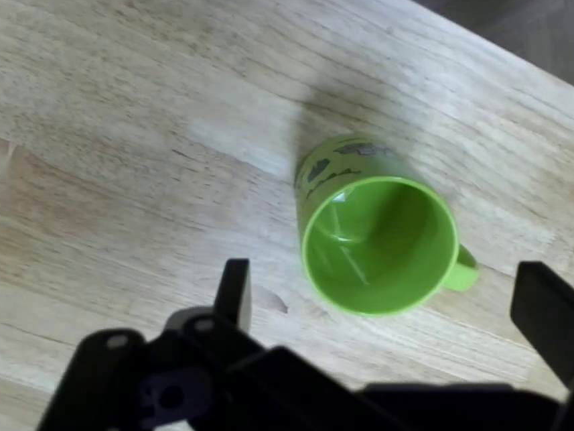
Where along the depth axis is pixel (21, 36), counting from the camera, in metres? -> 0.306 m or so.
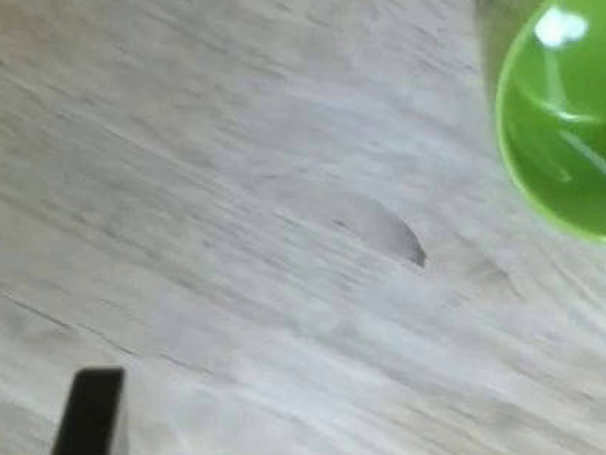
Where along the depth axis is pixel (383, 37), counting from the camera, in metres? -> 0.389 m or so.
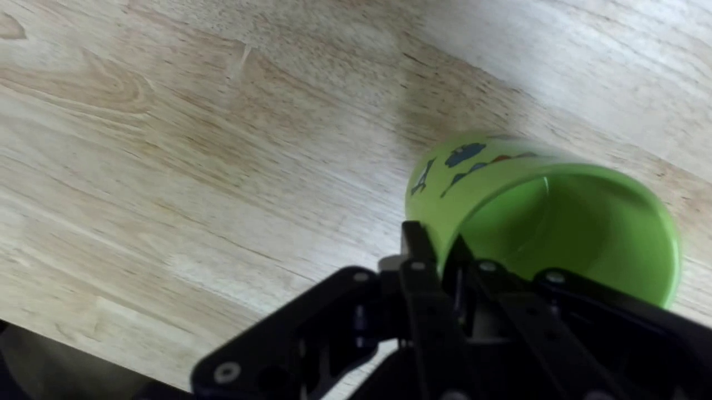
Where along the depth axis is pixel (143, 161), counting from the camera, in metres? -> 0.313 m or so.
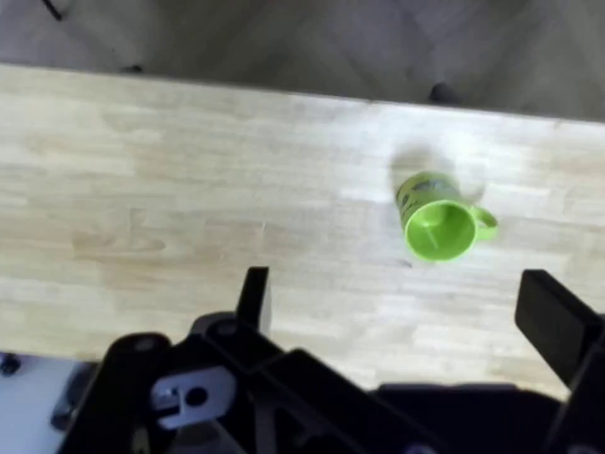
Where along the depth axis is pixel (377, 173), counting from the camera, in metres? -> 0.619 m or so.
